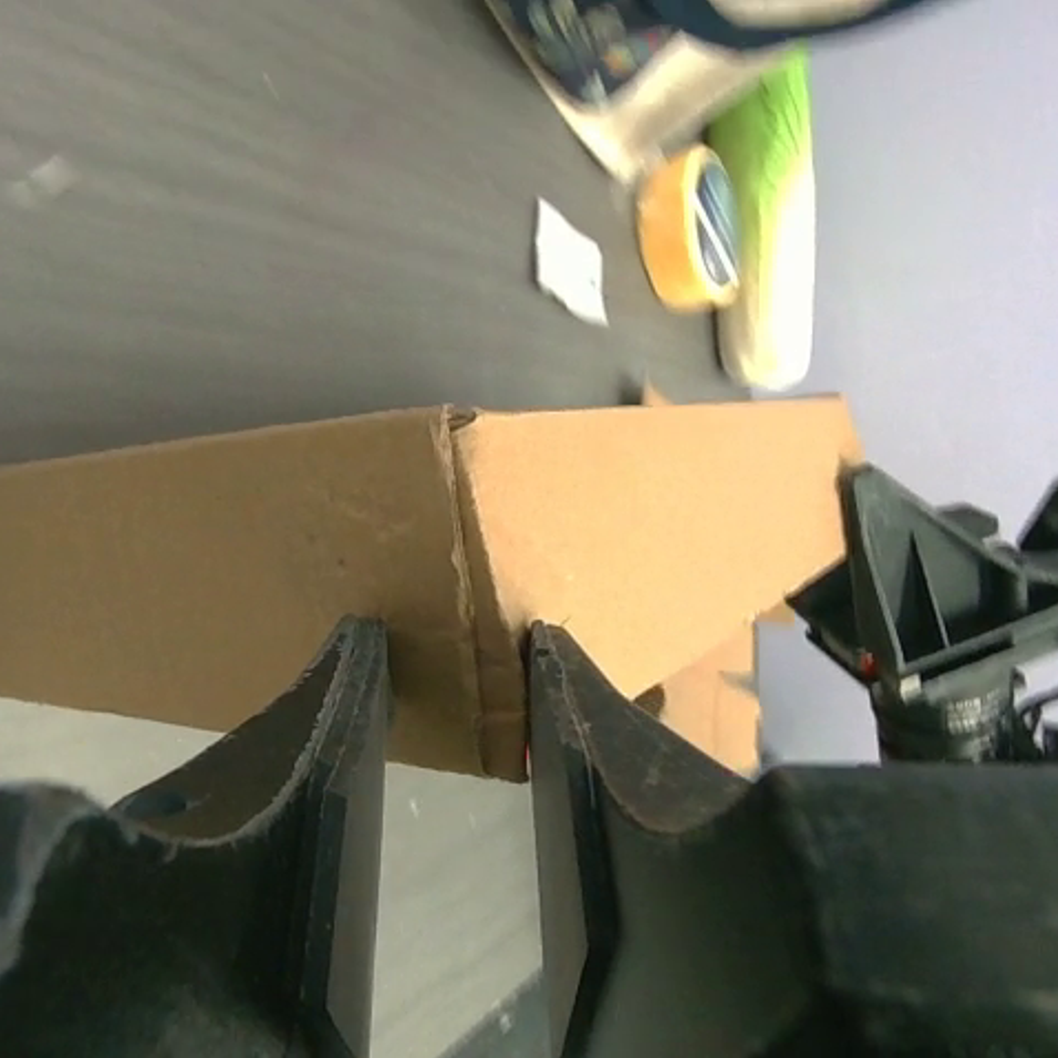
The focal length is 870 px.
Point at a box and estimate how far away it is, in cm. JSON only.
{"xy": [162, 583], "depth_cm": 17.4}
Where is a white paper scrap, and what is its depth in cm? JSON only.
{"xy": [567, 253], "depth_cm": 50.5}
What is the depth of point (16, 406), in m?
0.25
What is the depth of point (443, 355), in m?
0.41
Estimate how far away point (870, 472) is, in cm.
31.8
